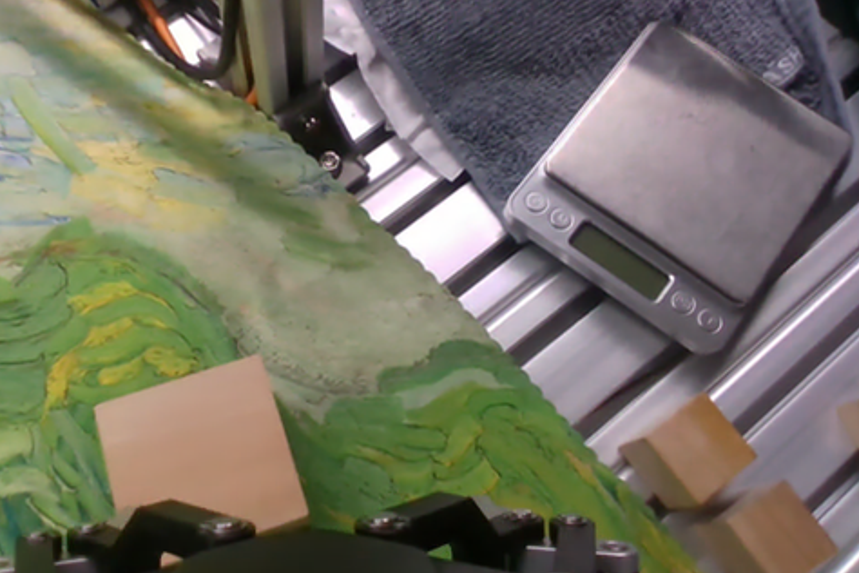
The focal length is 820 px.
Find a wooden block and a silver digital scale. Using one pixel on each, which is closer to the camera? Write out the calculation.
Wooden block: pixel (689, 456), depth ≈ 30.6 cm
Silver digital scale: pixel (673, 185), depth ≈ 35.2 cm
Compare the depths: 30.6 < 35.2
Closer: wooden block
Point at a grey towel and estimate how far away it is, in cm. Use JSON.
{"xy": [504, 31], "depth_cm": 38.1}
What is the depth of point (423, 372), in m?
0.343
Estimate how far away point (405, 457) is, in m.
0.331
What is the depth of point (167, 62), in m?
0.382
